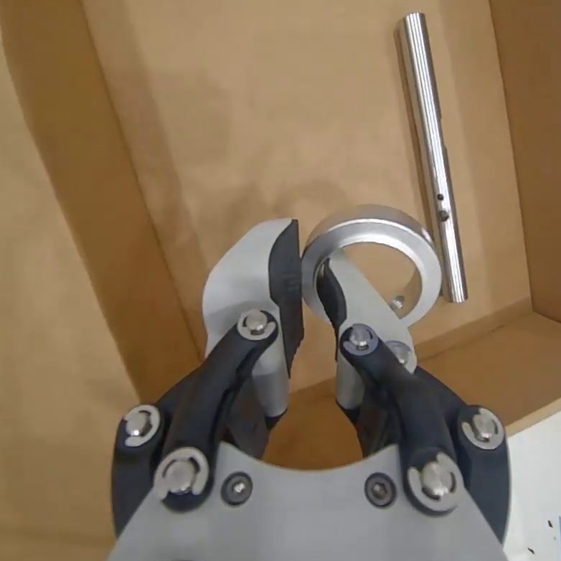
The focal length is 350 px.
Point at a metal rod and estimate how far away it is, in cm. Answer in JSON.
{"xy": [415, 41], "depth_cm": 17.9}
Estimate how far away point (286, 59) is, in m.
0.174
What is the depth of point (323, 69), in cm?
17.9
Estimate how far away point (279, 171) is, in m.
0.184
